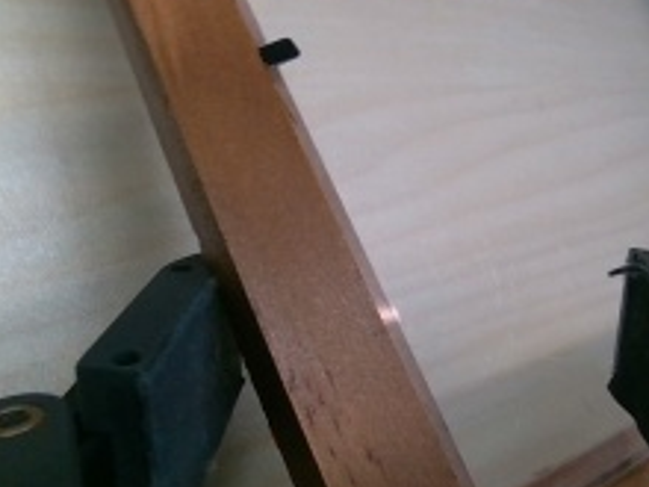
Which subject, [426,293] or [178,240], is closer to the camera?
[178,240]

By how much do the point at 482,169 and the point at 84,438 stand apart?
0.132m

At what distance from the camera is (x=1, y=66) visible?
123mm

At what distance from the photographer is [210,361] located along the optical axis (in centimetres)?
8.0

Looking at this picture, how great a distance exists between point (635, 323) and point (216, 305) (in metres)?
0.058

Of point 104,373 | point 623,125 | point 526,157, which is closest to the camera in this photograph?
point 104,373

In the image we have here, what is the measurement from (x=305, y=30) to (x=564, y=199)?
0.290 feet

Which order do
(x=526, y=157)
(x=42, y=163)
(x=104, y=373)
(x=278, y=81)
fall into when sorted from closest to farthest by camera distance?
(x=104, y=373) < (x=278, y=81) < (x=42, y=163) < (x=526, y=157)

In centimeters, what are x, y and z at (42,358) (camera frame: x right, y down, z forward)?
(-4.5, 1.8, 10.5)

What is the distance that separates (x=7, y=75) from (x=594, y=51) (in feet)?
0.631

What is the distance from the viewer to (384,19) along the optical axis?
0.179 meters

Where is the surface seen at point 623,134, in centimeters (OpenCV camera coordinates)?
(10.4, -3.8, 21.4)

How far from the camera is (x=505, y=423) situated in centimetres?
14.1

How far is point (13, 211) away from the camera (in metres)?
0.113

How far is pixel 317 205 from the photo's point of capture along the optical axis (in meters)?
0.087

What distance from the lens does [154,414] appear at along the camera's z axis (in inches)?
2.61

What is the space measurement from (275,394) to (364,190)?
82 mm

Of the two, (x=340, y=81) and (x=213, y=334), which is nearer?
(x=213, y=334)

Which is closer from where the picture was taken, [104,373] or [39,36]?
[104,373]

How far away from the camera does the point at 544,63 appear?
0.687ft

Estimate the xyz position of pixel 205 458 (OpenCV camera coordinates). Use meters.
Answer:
(-0.014, 0.026, 0.079)

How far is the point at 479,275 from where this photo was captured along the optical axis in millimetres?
156

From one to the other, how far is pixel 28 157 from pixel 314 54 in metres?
0.073
